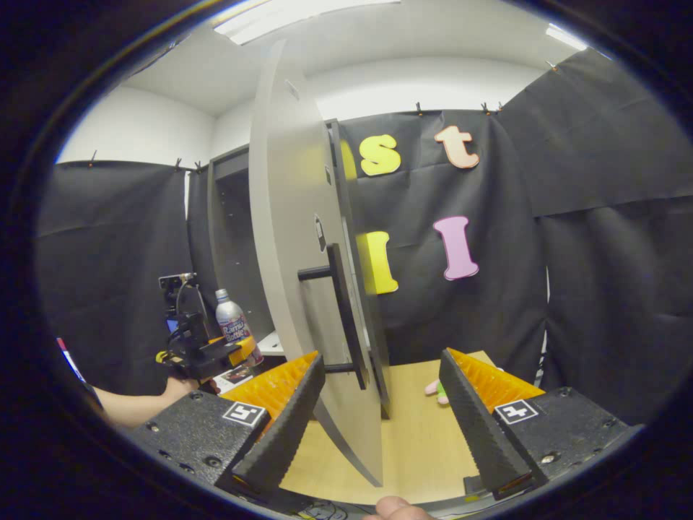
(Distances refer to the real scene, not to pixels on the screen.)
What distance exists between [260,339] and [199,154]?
4.887 ft

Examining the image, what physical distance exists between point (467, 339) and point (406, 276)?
1.360ft

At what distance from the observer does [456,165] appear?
898 mm

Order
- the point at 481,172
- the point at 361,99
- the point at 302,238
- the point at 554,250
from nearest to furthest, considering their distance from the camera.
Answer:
the point at 302,238 → the point at 554,250 → the point at 481,172 → the point at 361,99

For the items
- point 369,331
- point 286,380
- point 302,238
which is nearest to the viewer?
point 286,380

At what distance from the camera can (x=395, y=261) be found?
0.908 meters

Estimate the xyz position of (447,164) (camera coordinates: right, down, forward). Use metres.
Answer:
(0.449, -0.510, 0.908)

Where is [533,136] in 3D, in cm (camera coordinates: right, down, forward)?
(80.7, -65.2, 62.6)

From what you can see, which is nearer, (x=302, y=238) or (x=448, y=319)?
(x=302, y=238)

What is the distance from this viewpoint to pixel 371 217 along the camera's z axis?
3.188ft

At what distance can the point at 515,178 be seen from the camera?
0.804 m

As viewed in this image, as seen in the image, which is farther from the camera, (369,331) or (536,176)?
(536,176)

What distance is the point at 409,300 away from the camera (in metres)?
0.874

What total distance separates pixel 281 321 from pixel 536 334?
3.764 ft

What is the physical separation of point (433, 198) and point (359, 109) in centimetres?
77.4

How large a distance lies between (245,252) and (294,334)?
55.4 centimetres

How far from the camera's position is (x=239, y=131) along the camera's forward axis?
48.60 inches

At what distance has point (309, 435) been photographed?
478mm

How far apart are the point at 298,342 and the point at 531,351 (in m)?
1.163

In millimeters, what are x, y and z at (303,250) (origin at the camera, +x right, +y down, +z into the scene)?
(-38, -9, 201)

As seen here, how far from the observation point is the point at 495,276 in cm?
81.2

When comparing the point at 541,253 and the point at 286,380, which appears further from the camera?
the point at 541,253

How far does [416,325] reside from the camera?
86.1 cm
